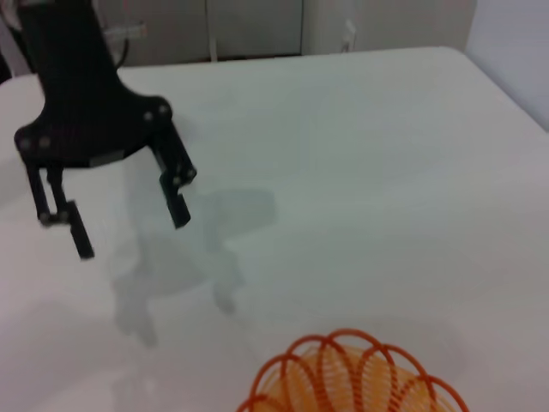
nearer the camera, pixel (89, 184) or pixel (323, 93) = pixel (89, 184)
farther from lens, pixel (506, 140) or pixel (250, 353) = pixel (506, 140)
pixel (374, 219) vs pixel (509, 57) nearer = pixel (374, 219)
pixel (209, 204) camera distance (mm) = 485
